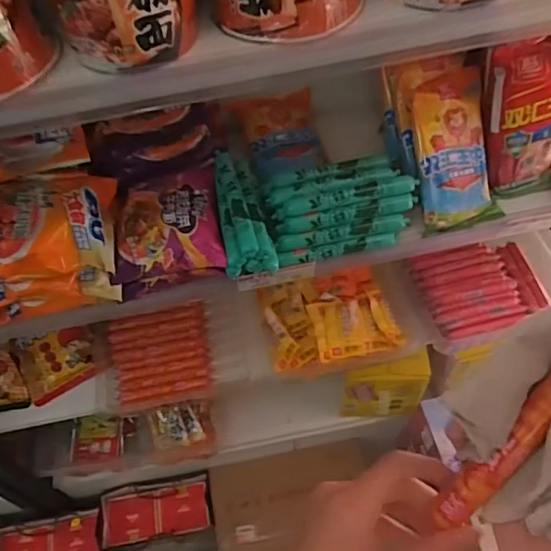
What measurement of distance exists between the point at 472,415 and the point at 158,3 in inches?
15.37

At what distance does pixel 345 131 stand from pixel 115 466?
0.888m

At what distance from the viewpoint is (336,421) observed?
122.2cm

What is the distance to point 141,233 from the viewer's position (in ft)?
2.222

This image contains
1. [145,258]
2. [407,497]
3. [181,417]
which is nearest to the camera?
[407,497]

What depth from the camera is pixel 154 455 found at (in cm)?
120.3

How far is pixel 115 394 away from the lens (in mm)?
905

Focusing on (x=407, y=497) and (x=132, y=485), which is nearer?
(x=407, y=497)

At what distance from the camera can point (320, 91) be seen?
0.954m

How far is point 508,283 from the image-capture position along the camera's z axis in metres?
0.921

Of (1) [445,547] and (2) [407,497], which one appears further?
(2) [407,497]

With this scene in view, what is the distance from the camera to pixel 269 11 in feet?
1.589

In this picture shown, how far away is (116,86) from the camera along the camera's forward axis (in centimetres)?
55.1

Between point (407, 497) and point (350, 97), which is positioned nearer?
point (407, 497)

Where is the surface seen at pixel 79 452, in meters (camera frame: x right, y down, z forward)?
(-0.441, 0.399, 1.168)

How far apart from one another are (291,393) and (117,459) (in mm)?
433

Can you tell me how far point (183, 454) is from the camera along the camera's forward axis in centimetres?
121.1

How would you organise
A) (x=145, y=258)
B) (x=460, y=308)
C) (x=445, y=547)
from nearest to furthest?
(x=445, y=547), (x=145, y=258), (x=460, y=308)

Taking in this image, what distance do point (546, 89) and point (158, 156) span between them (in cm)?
49.1

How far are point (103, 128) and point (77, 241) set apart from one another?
0.179 meters

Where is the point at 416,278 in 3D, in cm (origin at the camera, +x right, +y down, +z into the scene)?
(24.6, 0.7, 95.3)

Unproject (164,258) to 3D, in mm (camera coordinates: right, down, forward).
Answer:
(-139, -20, 668)

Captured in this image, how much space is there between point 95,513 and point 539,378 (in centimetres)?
125.0
